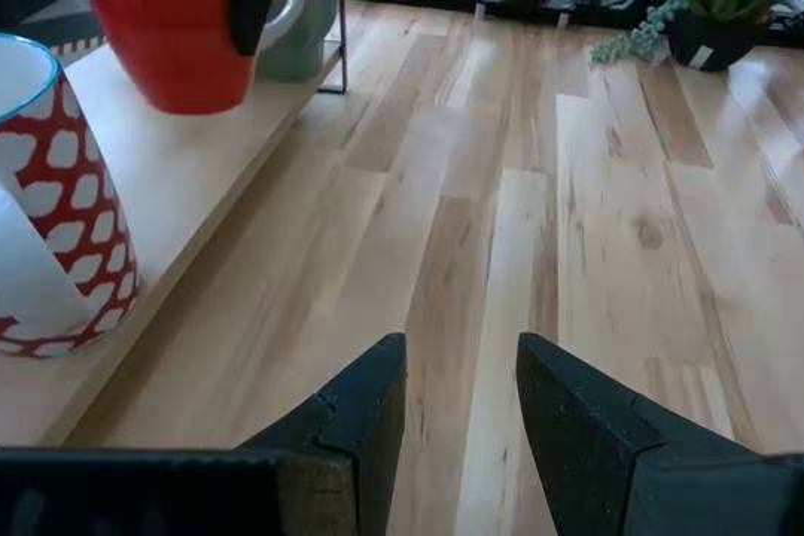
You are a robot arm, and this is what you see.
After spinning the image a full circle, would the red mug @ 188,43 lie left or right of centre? left
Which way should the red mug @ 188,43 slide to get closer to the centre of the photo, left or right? right
